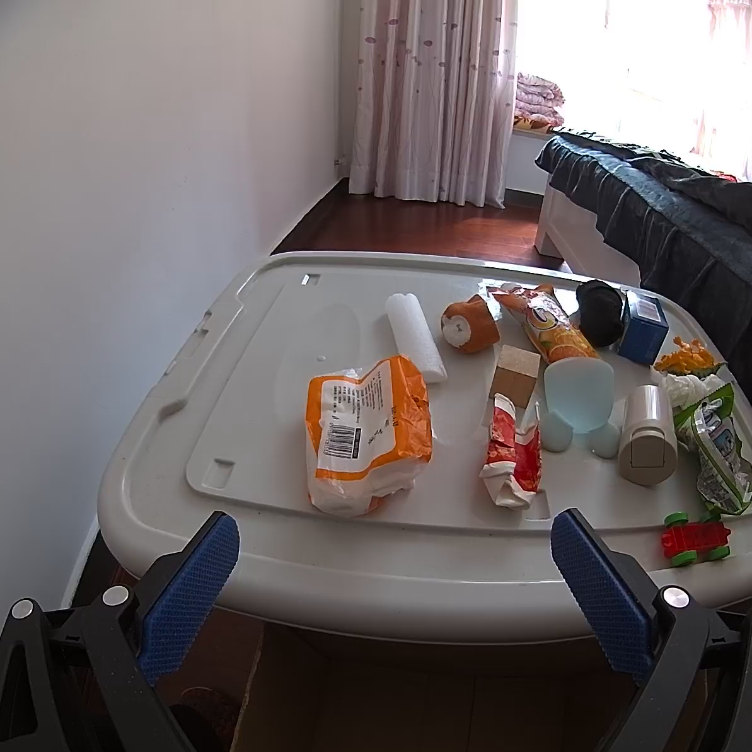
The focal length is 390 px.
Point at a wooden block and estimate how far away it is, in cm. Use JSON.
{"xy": [517, 368], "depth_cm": 30.3}
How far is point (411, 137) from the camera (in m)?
1.533
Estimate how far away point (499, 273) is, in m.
0.477
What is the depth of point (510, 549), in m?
0.226
